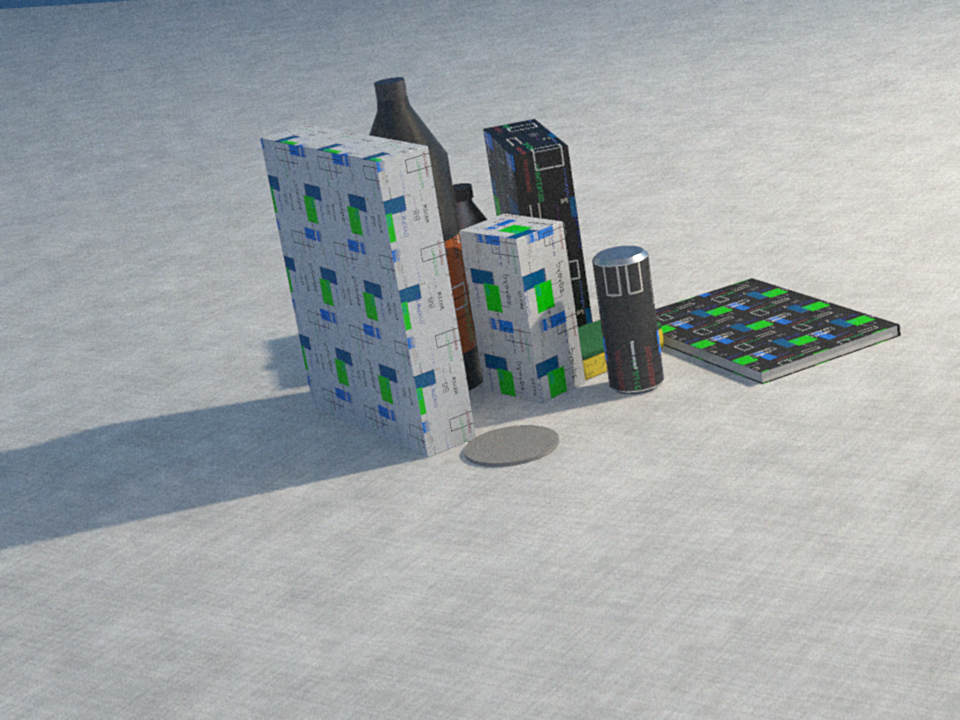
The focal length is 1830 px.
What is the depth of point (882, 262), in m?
1.995
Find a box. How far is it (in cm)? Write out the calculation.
Pixel: (522, 306)
Edges: (508, 214), (535, 401)
Span in pixels = √((535 - 508)² + (401 - 214)²) = 189 px
Actual span ≈ 18.2 cm
Distance = focal length · actual span / span in pixels = 1830 · 18.2 / 189 = 176.2 cm
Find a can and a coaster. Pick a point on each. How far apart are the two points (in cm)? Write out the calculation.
Can: at (628, 319), depth ≈ 170.3 cm
Coaster: at (511, 446), depth ≈ 164.6 cm
Offset in the image plane ≈ 16.0 cm
Depth offset = 170.3 - 164.6 = 5.7 cm
Straight-line distance = √(offset in the image plane² + depth offset²) = √(16.0² + 5.7²) = 17.0 cm
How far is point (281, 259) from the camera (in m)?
2.394
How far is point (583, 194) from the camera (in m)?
2.472
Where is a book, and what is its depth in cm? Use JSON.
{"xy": [767, 329], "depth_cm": 181.0}
